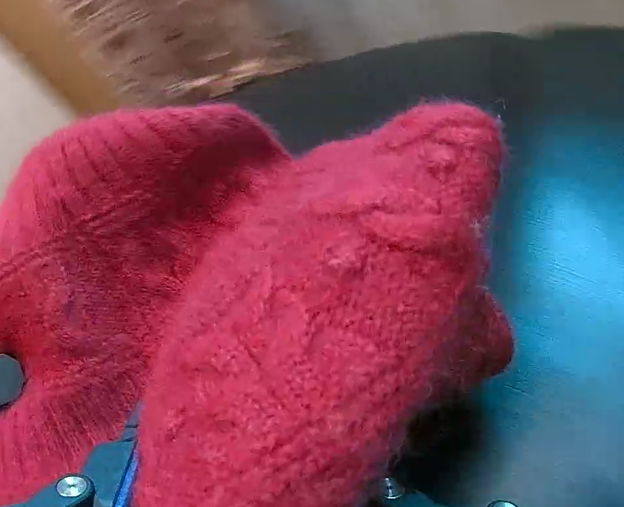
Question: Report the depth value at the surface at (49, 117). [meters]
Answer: 1.293m

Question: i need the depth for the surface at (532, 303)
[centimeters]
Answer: 16.7cm

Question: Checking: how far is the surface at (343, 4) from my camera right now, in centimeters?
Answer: 57.7cm

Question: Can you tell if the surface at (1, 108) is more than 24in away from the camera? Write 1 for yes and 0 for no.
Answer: 1

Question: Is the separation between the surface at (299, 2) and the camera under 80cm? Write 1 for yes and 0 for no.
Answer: 1

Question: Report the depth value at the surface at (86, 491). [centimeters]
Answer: 6.2cm

